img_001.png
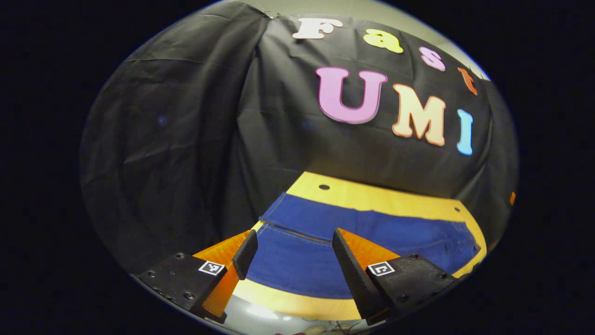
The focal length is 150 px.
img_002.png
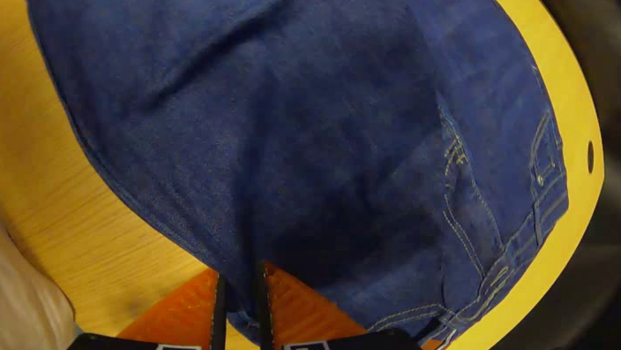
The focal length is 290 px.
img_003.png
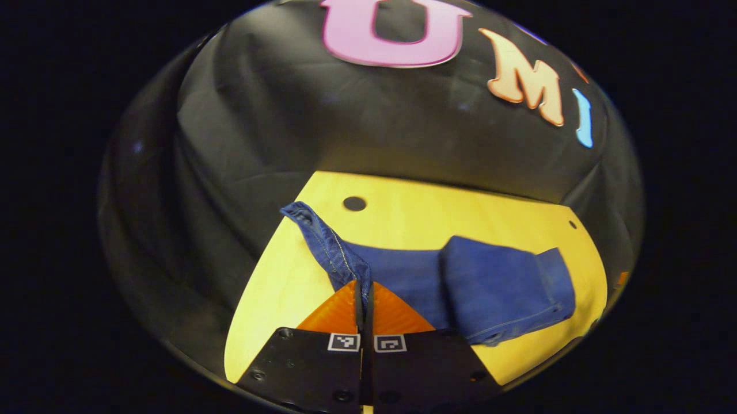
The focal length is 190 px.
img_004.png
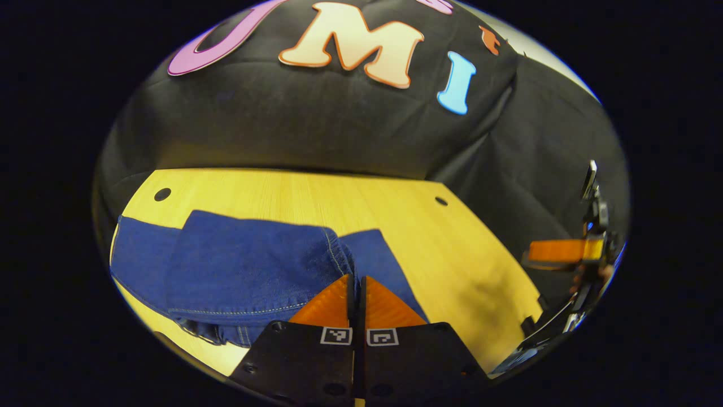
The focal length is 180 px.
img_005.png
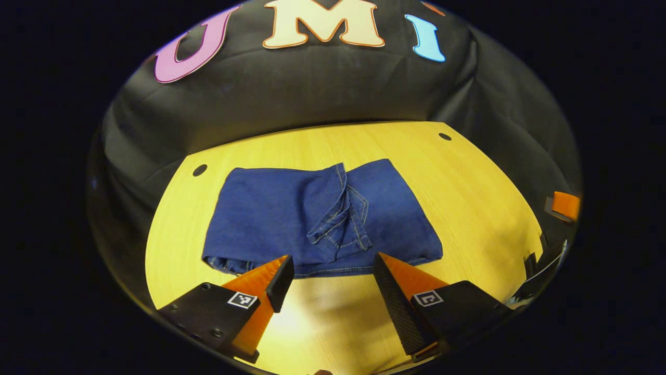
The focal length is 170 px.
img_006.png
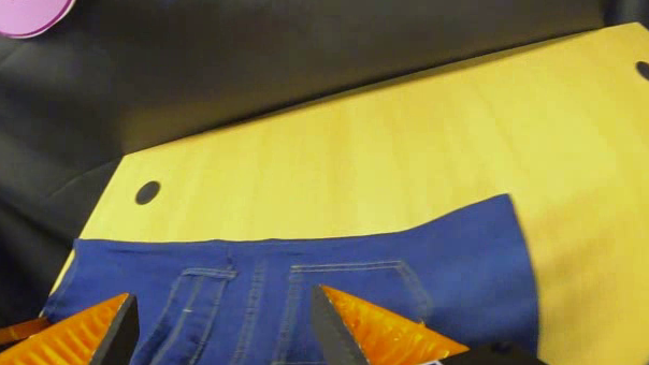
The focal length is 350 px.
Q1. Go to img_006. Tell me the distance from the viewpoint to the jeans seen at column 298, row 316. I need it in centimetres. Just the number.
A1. 28.9

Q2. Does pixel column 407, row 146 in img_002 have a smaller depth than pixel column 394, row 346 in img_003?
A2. no

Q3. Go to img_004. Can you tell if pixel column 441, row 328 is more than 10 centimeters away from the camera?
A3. no

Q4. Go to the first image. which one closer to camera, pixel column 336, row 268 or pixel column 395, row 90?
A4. pixel column 336, row 268

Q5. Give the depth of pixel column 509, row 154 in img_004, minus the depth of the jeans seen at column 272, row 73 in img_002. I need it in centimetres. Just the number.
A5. 38.2

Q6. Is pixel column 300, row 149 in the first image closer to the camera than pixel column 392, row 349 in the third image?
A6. no

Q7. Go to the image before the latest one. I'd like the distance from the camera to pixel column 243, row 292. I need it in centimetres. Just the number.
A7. 6.9

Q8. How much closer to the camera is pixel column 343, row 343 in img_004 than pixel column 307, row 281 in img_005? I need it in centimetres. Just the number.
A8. 12.0

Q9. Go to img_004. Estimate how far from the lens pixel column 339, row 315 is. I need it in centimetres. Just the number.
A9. 8.6

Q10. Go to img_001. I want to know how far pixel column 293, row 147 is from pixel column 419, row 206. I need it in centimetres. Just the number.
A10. 67.8

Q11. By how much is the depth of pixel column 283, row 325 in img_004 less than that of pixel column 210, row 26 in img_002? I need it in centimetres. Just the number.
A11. 3.9

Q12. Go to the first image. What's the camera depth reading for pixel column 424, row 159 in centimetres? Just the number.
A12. 49.7

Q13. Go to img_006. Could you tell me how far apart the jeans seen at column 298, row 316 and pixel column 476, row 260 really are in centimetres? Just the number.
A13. 16.5

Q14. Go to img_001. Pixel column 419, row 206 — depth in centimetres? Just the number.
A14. 48.3

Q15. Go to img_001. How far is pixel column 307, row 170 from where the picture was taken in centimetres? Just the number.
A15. 70.7

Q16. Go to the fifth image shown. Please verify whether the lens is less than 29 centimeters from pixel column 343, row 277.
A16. yes

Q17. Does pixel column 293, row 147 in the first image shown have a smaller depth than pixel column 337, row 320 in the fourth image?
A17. no

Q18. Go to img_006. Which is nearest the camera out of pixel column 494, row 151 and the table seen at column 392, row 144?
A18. pixel column 494, row 151

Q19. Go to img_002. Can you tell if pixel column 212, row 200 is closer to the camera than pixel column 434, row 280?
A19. yes

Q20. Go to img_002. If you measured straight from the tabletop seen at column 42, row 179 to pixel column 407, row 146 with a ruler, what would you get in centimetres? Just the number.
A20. 18.2

